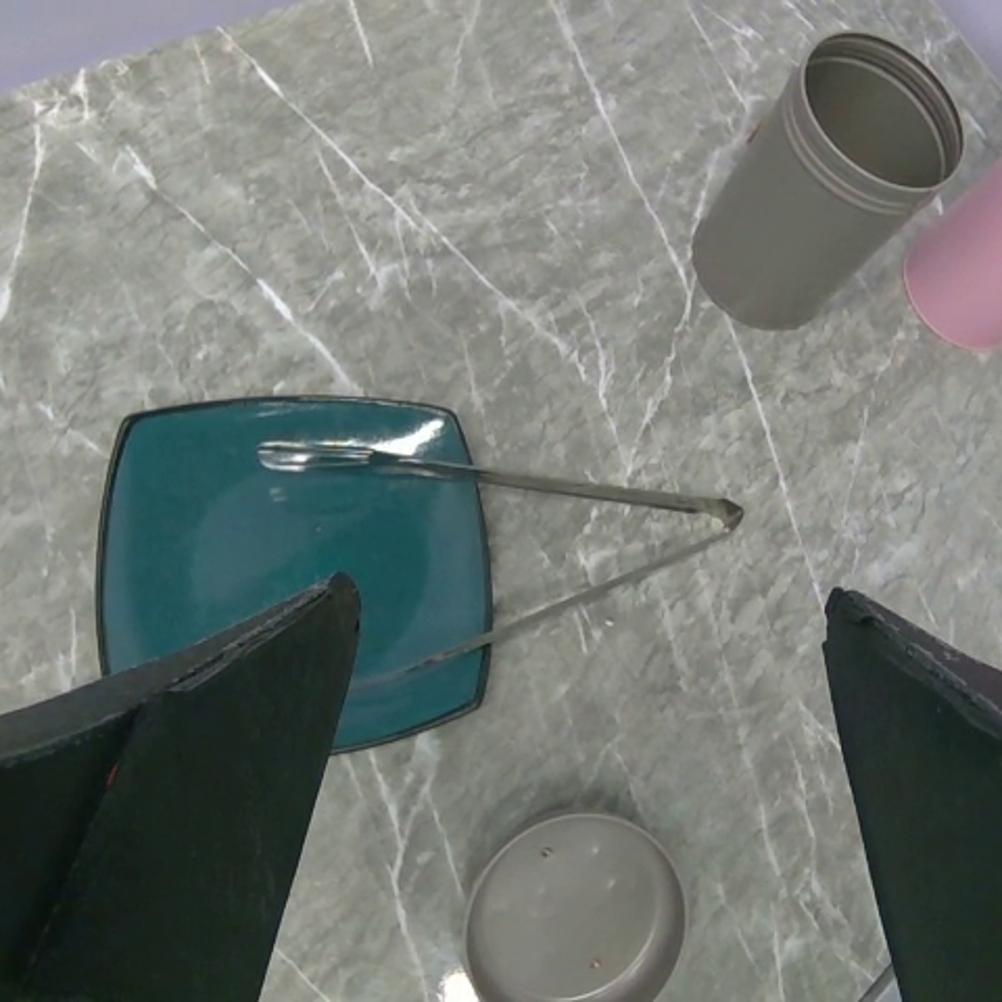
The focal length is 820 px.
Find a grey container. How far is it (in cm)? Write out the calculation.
Pixel: (886, 126)
Endpoints: (756, 130), (885, 239)
Size in pixels = √((885 - 756)² + (239 - 130)²) = 169 px
Real size ≈ 9.7 cm
Depth = focal length · real size / size in pixels = 820 · 9.7 / 169 = 47.1 cm
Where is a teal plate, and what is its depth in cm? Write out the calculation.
Pixel: (213, 537)
Endpoints: (99, 575), (489, 575)
Size in pixels = 489 - 99 = 390 px
Real size ≈ 18.8 cm
Depth = focal length · real size / size in pixels = 820 · 18.8 / 390 = 39.5 cm
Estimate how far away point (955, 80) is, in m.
0.706
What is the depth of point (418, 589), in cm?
43.2
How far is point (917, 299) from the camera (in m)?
0.614
